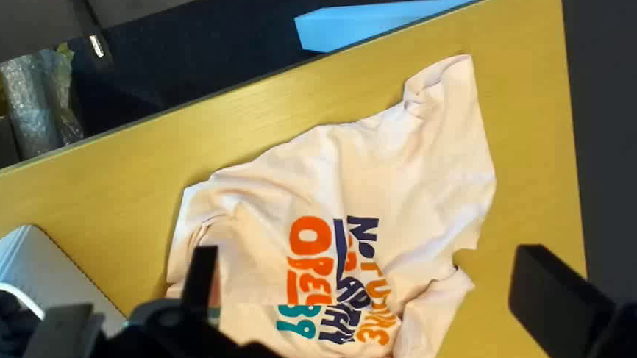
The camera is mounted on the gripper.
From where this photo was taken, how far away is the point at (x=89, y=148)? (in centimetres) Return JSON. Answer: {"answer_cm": 51.7}
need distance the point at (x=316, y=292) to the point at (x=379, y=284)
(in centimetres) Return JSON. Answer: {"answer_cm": 8.0}
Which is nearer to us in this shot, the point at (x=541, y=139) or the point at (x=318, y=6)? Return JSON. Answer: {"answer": "point at (x=541, y=139)"}
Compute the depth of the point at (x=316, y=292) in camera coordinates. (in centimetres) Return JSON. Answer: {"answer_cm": 61.5}
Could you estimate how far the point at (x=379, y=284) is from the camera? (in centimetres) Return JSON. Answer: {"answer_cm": 64.5}
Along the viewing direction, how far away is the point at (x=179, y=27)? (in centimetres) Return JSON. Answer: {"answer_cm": 120.9}
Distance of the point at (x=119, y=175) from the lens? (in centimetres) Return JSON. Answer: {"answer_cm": 53.0}
